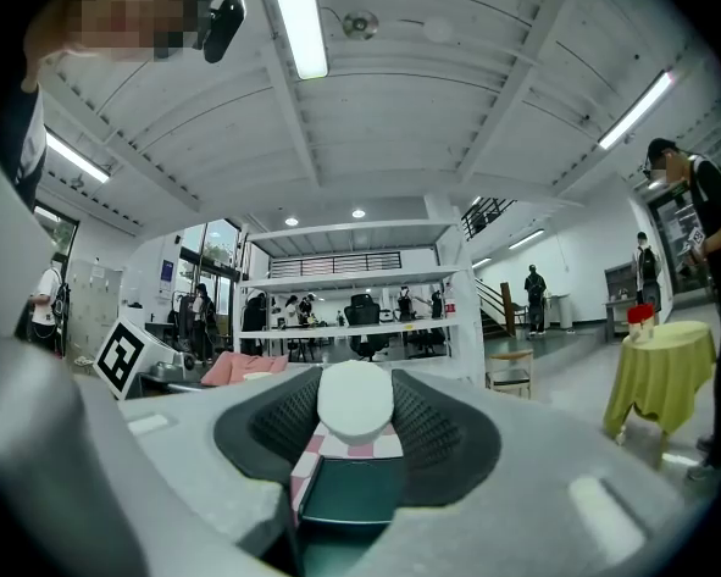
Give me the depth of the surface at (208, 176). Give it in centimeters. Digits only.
170
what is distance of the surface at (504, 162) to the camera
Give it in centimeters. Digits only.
181
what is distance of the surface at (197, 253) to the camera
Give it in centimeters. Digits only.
410
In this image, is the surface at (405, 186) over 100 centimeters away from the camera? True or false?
True.
